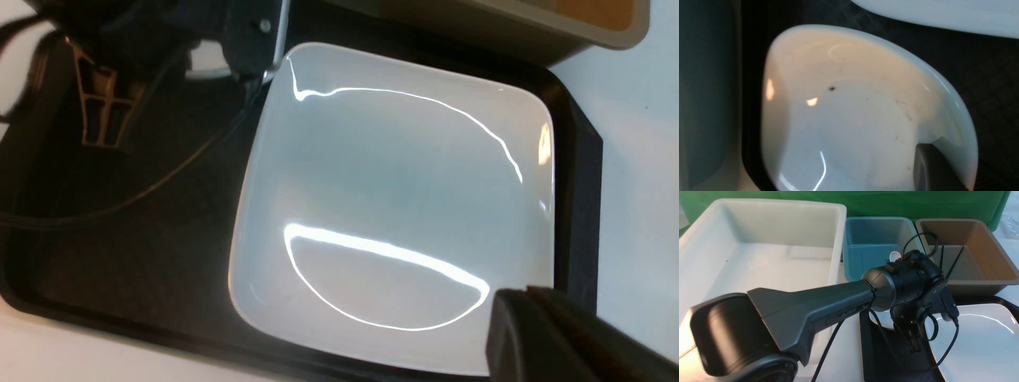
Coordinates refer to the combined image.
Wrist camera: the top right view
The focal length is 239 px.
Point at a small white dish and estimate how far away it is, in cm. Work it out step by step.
Position in the image: (849, 124)
Edge pixels: (762, 107), (966, 107)
Size in pixels = 966 - 762 = 204 px
Physical size ≈ 11.8 cm
Depth = focal length · physical size / size in pixels = 239 · 11.8 / 204 = 13.8 cm
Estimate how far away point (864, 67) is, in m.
0.131
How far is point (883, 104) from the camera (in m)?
0.137
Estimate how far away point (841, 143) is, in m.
0.150
